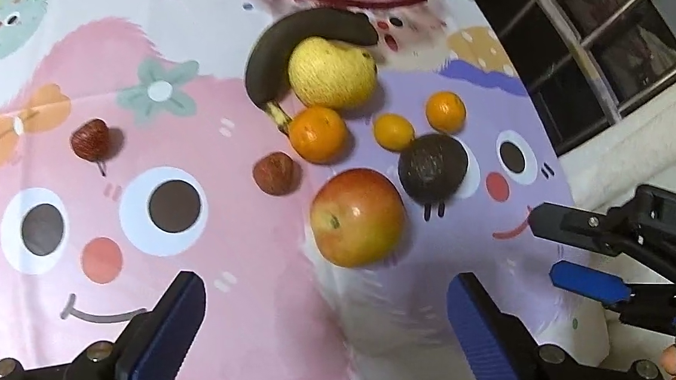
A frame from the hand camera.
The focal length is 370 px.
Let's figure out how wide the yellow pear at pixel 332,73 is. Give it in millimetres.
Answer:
Around 71mm.
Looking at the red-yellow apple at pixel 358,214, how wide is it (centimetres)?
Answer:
Around 6.4cm.
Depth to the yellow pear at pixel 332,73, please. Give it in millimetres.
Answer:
Around 275mm.
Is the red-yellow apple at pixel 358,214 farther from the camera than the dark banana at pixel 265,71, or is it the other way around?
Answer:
The dark banana.
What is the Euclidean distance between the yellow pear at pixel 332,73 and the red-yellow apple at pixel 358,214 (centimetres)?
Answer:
Around 11.2cm.
